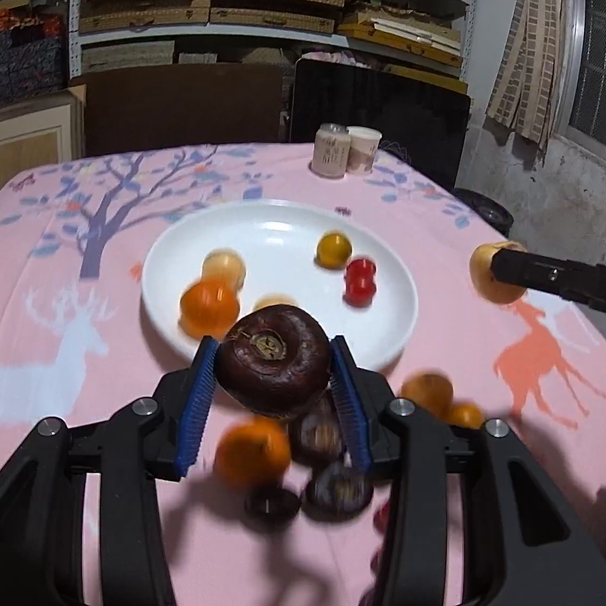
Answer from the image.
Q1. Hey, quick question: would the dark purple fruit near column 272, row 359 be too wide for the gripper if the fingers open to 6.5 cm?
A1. nope

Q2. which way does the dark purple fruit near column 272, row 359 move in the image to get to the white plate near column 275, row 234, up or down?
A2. up

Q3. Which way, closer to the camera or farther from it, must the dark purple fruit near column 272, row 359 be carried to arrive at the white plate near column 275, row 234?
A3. farther

